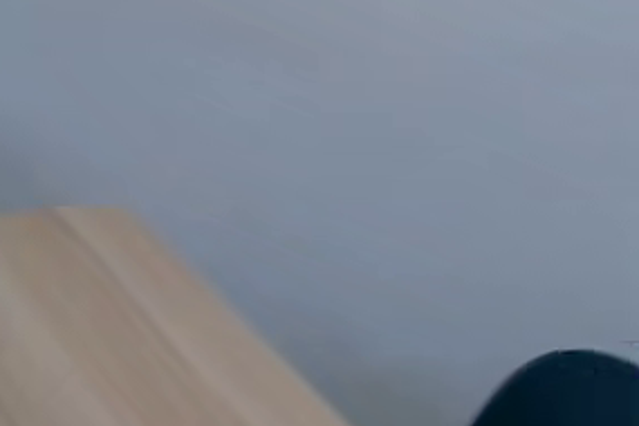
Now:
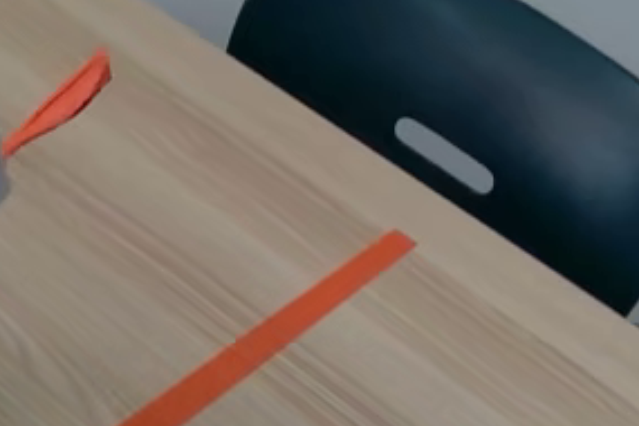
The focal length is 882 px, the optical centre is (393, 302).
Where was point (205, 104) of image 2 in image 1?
out of view
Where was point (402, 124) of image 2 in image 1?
out of view
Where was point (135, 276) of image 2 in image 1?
out of view
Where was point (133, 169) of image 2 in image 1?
out of view
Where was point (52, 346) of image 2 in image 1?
out of view
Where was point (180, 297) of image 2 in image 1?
out of view
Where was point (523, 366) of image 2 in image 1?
out of view
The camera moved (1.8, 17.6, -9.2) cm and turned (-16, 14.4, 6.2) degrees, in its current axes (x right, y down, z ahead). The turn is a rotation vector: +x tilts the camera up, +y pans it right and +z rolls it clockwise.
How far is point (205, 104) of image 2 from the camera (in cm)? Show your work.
In image 1: out of view, so can't triangulate
Depth by eye ≈ 62.9 cm
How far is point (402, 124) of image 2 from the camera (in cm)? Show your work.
In image 1: out of view, so can't triangulate
Depth by eye ≈ 82.7 cm
